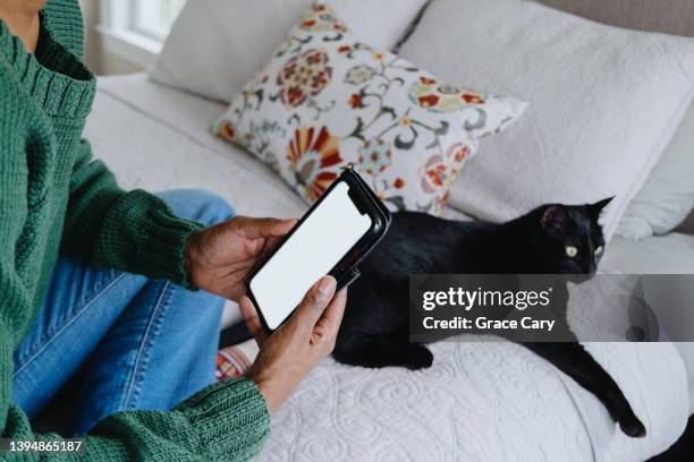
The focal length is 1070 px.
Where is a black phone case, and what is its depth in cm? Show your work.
Pixel: (358, 248)
Endpoints: (261, 321), (377, 197)
Size in the image = √((377 − 261)² + (321 − 197)²) = 170 px
True size ≈ 14.6 cm
Distance from the camera = focal length × true size / size in the image = 1070 × 14.6 / 170 = 91.9 cm
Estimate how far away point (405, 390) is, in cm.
102.6
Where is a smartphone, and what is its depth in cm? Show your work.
Pixel: (320, 248)
Endpoints: (257, 311), (373, 193)
Size in the image = √((373 − 257)² + (311 − 193)²) = 165 px
True size ≈ 14.9 cm
Distance from the camera = focal length × true size / size in the image = 1070 × 14.9 / 165 = 96.6 cm
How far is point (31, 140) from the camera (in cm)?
77.9
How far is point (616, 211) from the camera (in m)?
1.231
